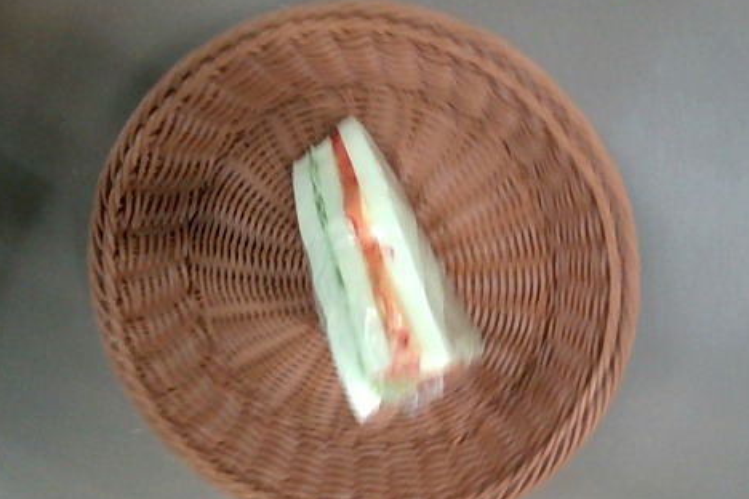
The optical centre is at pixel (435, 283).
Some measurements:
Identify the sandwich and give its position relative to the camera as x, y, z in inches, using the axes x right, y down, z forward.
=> (-1.0, -0.1, 10.9)
